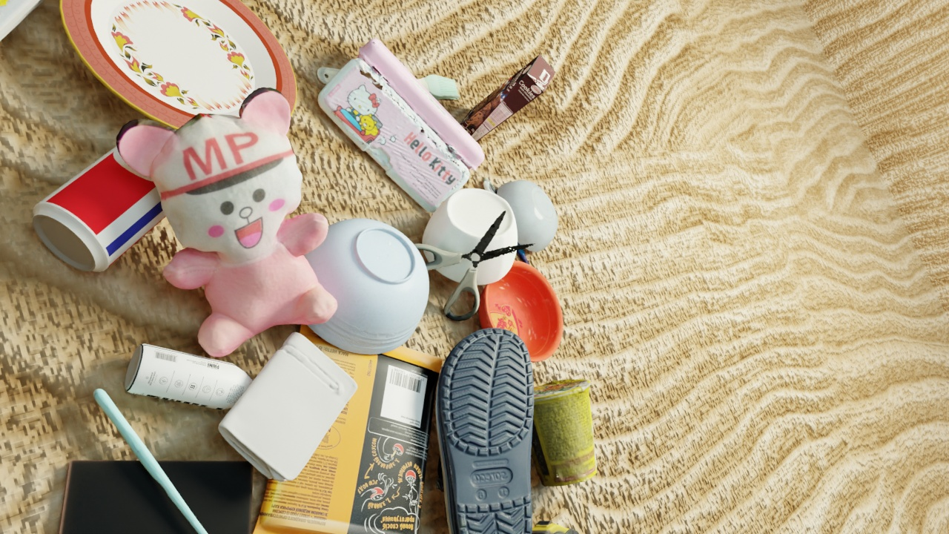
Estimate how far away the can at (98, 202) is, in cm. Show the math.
Opposite edges: (53, 253), (141, 176)
Actual size ≈ 10.0 cm
Size in pixels = sqrt((141 - 53)^2 + (253 - 176)^2) = 117 px
Focal length ≈ 680 px
Distance = focal length * actual size / size in pixels = 680 * 10.0 / 117 = 58.1 cm
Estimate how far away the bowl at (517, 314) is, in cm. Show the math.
Opposite edges: (484, 287), (561, 339)
Actual size ≈ 11.7 cm
Size in pixels = sqrt((561 - 484)^2 + (339 - 287)^2) = 93 px
Distance = focal length * actual size / size in pixels = 680 * 11.7 / 93 = 85.5 cm
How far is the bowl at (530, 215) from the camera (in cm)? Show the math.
Opposite edges: (514, 180), (544, 248)
Actual size ≈ 10.2 cm
Size in pixels = sqrt((544 - 514)^2 + (248 - 180)^2) = 74 px
Distance = focal length * actual size / size in pixels = 680 * 10.2 / 74 = 93.7 cm
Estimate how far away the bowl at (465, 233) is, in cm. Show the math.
Opposite edges: (479, 188), (479, 285)
Actual size ≈ 11.5 cm
Size in pixels = 285 - 188 = 97 px
Distance = focal length * actual size / size in pixels = 680 * 11.5 / 97 = 80.6 cm
